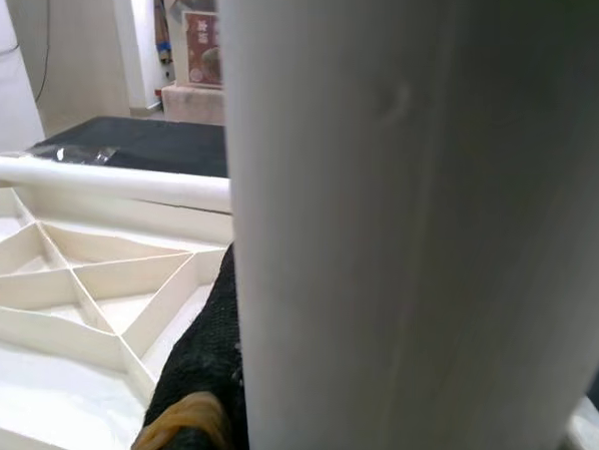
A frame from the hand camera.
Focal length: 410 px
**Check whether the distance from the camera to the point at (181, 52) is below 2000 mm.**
yes

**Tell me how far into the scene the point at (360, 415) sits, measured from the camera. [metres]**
0.061 m

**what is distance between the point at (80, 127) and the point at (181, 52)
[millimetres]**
433 mm

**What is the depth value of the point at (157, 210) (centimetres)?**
39.0 cm

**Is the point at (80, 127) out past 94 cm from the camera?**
no

